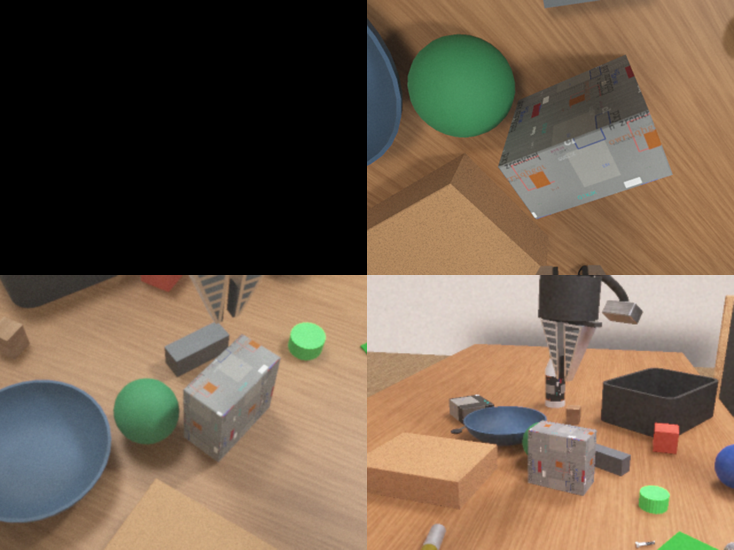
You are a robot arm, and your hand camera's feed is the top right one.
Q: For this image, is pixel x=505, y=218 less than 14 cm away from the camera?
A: no
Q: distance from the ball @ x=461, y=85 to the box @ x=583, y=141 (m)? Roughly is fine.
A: Straight line: 0.08 m.
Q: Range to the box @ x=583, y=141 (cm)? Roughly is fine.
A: I'd estimate 18 cm.
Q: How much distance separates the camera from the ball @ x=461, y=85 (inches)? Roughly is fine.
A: Its depth is about 7 in.
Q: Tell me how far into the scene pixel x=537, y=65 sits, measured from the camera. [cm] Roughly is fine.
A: It's 25 cm away.
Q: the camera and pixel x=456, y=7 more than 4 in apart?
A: yes
